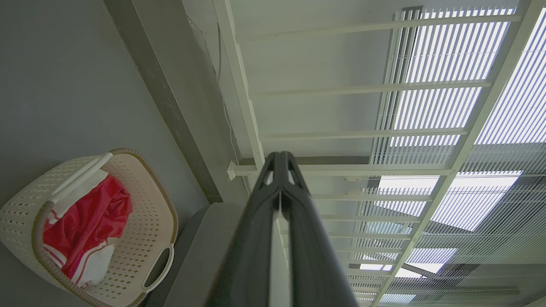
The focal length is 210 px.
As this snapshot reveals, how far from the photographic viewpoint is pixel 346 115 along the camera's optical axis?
1050 millimetres

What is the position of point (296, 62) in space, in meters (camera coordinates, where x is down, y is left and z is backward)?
(-0.370, -0.107, -0.908)

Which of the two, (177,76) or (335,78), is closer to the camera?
(177,76)

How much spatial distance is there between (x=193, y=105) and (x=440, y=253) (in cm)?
194.5

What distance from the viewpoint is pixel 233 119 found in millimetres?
1085

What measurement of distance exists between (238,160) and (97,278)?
2.593 feet

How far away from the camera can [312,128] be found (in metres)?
1.12

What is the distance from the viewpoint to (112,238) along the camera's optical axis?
421 mm

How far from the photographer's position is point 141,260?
456 mm

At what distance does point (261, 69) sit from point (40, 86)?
73.8 centimetres

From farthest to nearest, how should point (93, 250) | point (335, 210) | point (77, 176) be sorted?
point (335, 210)
point (93, 250)
point (77, 176)

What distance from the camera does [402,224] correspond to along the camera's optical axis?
1222 mm

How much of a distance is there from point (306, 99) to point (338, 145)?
333mm

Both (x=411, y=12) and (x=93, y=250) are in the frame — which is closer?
(x=93, y=250)

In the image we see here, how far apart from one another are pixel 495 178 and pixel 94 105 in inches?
69.07

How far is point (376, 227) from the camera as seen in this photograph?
1.27 meters

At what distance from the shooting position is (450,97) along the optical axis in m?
0.84

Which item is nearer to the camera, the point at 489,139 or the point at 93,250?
the point at 93,250

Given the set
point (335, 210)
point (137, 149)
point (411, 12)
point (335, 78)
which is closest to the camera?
point (137, 149)

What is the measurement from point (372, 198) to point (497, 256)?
1.37m

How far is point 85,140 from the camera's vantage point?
0.44 metres

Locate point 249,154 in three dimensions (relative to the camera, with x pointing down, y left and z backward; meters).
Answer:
(0.042, 0.130, -1.184)

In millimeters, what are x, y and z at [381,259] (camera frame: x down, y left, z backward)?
(775, -749, -1394)
